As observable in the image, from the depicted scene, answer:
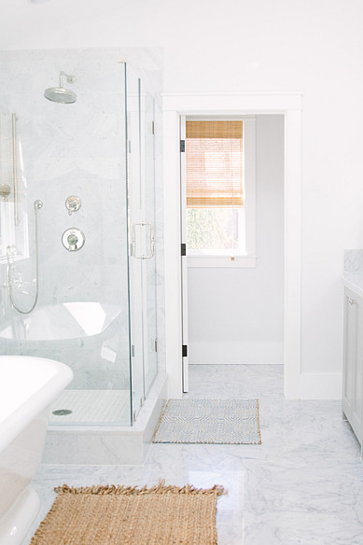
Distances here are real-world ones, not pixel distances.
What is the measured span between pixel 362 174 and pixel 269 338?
1.76 m

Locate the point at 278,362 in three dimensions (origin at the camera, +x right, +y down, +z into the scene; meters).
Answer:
(0.82, 0.76, 5.08)

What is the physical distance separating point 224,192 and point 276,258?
0.70 meters

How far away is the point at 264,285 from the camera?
508 cm

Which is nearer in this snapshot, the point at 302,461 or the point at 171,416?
the point at 302,461

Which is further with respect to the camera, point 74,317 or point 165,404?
point 165,404

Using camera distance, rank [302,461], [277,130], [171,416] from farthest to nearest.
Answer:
[277,130], [171,416], [302,461]

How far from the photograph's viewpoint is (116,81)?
10.5 ft

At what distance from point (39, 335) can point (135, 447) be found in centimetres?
85

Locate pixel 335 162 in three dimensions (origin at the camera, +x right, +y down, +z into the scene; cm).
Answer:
(101, -72, 390)

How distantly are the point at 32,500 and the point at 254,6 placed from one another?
3.17 m

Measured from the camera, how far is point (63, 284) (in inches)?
133

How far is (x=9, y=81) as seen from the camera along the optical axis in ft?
11.1

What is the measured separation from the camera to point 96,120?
327 centimetres

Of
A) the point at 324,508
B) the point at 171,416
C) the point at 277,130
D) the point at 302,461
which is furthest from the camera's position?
the point at 277,130

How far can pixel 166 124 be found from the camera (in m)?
3.99

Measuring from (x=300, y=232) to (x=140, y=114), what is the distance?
1.29 m

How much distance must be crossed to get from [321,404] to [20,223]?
223 cm

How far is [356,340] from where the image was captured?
3237 mm

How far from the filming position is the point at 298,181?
3.93m

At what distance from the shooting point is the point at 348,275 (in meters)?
3.74

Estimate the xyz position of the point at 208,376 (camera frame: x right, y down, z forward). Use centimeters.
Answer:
(21, 81, 472)
